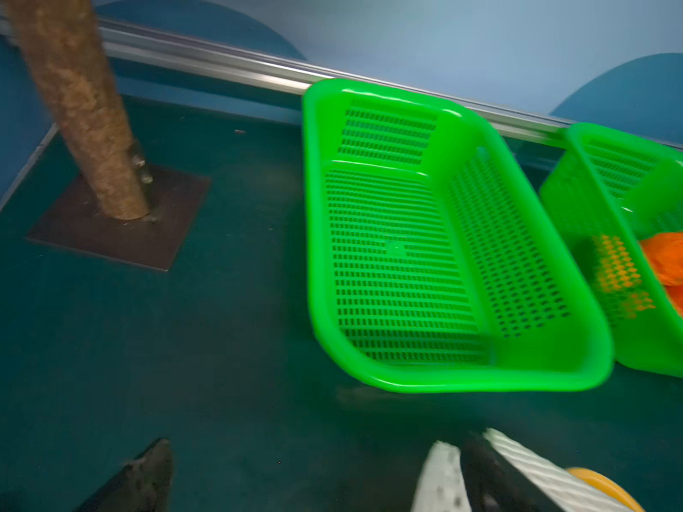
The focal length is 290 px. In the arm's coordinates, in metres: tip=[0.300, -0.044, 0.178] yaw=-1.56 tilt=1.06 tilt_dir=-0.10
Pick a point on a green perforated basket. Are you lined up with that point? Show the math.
Green perforated basket: pixel (451, 297)
Going straight down, the gripper lands at: (277, 460)
Error right in the image: about 0.196 m
Error up in the image: about 0.156 m
Image right, in the arm's axes = (cos(yaw), sin(yaw)) = (cos(-1.56), sin(-1.56)) = (0.011, -1.000)
Image up, in the arm's axes = (-sin(yaw), cos(yaw)) = (1.000, 0.011)
Move = error right * image right + error up * image up = 0.196 * (0.011, -1.000) + 0.156 * (1.000, 0.011) = (0.158, -0.194) m
New position = tip + move = (0.300, -0.044) + (0.158, -0.194) = (0.458, -0.238) m
Length of the move = sqrt(0.158^2 + (-0.194)^2) = 0.250 m
Lined up (within 0.02 m)? 0.250 >= 0.02, so no
